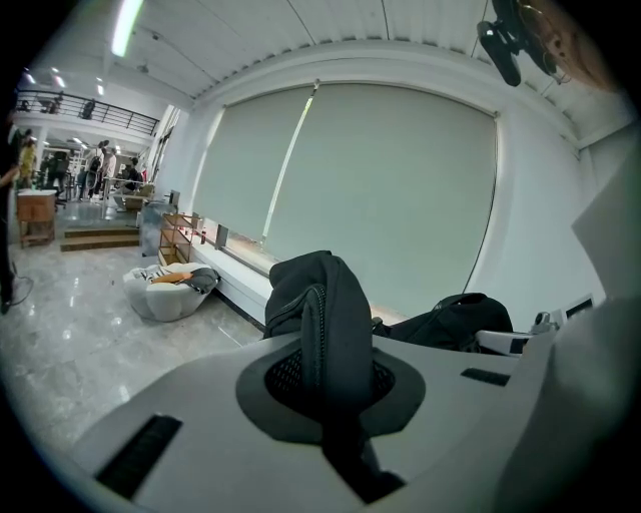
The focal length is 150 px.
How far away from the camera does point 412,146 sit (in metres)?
0.886

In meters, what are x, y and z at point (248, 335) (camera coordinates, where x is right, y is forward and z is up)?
(-0.644, 1.183, -0.714)

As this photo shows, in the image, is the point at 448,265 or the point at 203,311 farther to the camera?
the point at 203,311

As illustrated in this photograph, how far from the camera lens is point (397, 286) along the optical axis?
1.021 m

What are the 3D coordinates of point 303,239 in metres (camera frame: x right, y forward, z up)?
(-0.144, 1.257, 0.130)

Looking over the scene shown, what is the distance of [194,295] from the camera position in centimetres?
96.8

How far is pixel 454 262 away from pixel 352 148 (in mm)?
1150

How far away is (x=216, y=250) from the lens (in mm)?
1747

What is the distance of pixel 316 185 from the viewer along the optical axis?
118.0 cm

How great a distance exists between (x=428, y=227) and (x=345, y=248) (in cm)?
62.1

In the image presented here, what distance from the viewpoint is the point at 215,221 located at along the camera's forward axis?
1688 millimetres

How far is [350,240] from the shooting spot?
1122 millimetres

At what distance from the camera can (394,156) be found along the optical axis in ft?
3.104

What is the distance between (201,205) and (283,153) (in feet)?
4.958

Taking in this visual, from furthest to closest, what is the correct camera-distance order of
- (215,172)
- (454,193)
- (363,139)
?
(215,172) > (363,139) > (454,193)

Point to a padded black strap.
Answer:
(325,320)

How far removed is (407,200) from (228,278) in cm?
169.8

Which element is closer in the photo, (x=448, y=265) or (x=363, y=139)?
(x=448, y=265)
